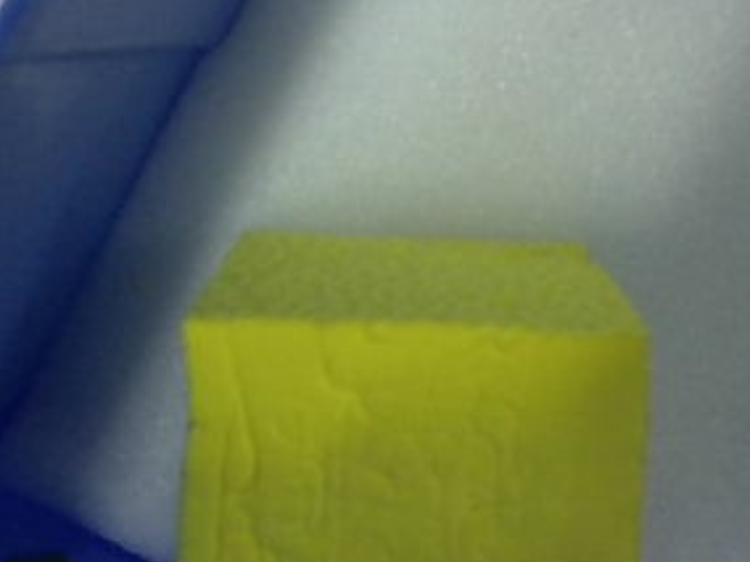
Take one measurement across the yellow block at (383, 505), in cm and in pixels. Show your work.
Real size ≈ 5.7 cm
Edge pixels: (187, 501), (641, 512)
Size in pixels = sqrt((641 - 187)^2 + (512 - 501)^2) = 454 px
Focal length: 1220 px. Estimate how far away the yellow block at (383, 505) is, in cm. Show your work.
Depth = focal length * real size / size in pixels = 1220 * 5.7 / 454 = 15.3 cm
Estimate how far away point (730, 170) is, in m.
0.208
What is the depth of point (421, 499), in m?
0.154
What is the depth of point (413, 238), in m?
0.213
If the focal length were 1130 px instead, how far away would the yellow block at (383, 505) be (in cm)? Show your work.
Depth = focal length * real size / size in pixels = 1130 * 5.7 / 454 = 14.2 cm
